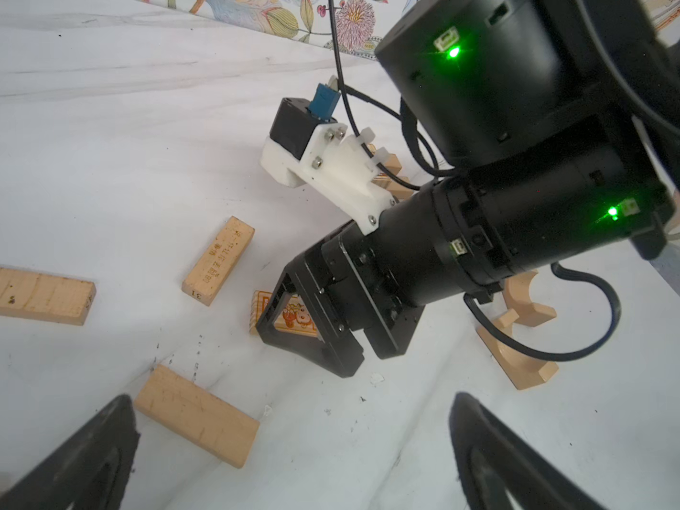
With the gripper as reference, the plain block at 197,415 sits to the left.
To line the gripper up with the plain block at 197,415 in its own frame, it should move 2.3 inches to the left and 3.8 inches down.
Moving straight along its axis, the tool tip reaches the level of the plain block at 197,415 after 2.7 inches.
